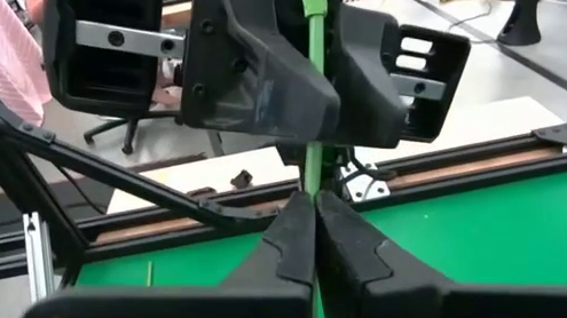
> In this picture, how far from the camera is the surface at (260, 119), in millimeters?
around 136 millimeters
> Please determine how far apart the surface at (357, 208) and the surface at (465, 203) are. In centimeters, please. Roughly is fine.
around 14 centimeters
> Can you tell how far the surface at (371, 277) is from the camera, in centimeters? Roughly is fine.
around 6 centimeters
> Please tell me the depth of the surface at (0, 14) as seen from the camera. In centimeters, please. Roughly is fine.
around 288 centimeters
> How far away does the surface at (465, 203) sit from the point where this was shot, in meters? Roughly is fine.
around 0.51 meters
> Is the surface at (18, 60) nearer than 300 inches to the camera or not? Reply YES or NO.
YES
